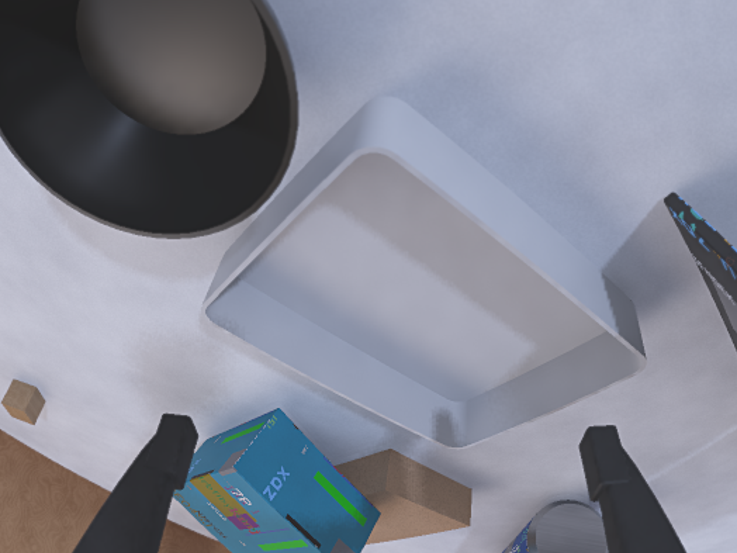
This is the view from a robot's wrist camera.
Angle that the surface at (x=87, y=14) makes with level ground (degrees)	0 deg
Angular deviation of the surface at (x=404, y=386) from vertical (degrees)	1 deg
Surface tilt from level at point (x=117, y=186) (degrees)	65 deg
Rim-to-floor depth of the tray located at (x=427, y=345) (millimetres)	22 millimeters
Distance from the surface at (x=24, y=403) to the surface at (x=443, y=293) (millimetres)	269 millimeters
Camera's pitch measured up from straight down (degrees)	48 deg
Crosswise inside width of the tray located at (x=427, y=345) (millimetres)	88 millimeters
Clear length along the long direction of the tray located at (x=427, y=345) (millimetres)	115 millimeters
